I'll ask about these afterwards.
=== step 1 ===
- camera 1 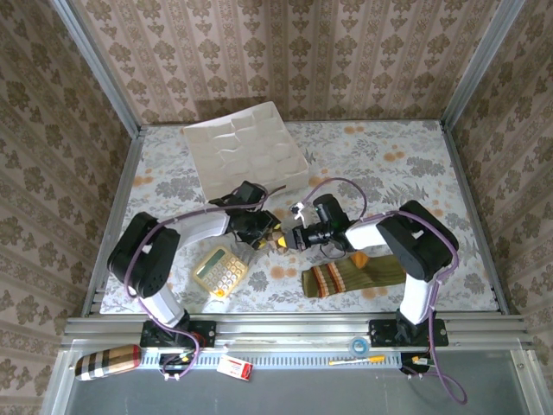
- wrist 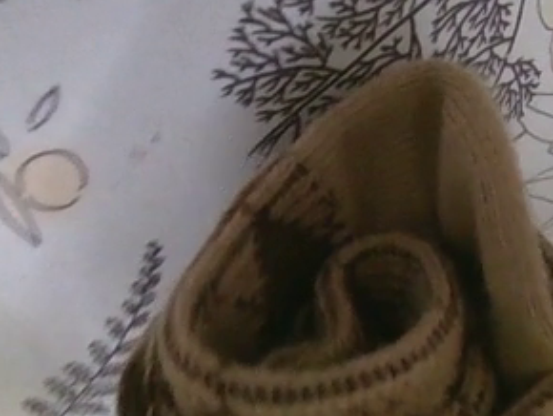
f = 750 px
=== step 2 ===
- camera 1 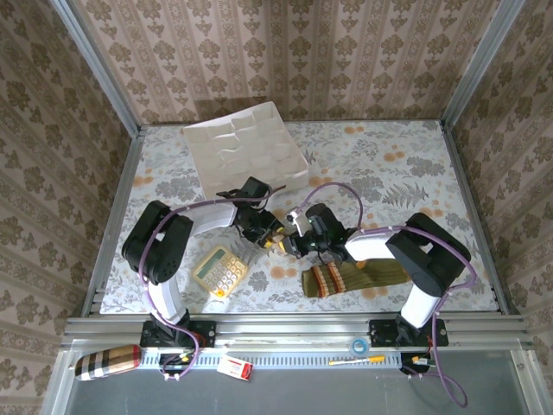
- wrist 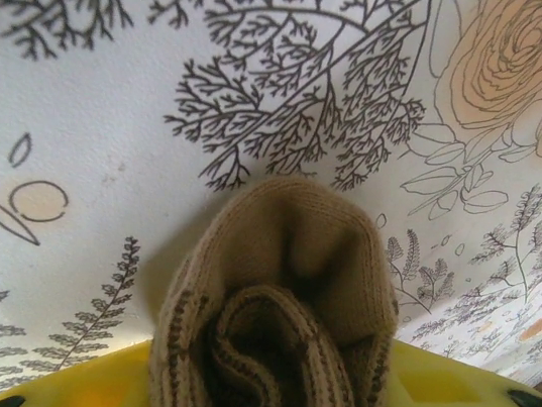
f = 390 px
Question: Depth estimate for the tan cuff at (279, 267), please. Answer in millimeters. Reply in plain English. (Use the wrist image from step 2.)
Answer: I'd say 81mm.

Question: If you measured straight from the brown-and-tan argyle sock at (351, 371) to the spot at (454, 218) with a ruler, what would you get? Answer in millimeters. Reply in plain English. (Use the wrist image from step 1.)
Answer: Roughly 24mm.

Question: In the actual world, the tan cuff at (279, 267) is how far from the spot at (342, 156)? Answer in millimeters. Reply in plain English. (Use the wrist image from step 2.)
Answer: The distance is about 26mm.

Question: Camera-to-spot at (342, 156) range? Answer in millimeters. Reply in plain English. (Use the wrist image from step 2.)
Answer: Somewhere near 75mm.

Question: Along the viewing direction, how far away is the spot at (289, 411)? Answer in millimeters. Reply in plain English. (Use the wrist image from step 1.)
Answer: It's about 73mm away.

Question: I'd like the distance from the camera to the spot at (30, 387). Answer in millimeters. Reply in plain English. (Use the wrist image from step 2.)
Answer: The depth is 65mm.

